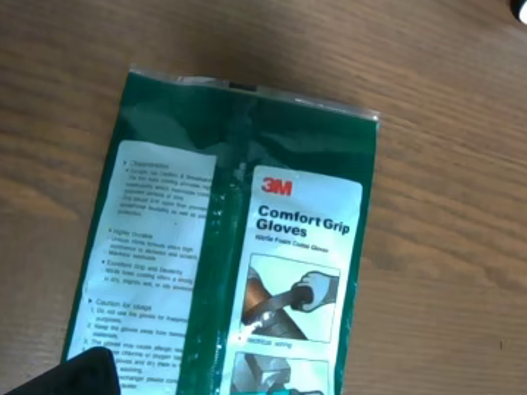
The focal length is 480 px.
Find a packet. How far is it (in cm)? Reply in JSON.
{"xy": [217, 290], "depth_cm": 23.1}
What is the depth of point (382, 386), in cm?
27.1
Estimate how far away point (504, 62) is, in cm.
35.8
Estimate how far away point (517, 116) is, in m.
0.35
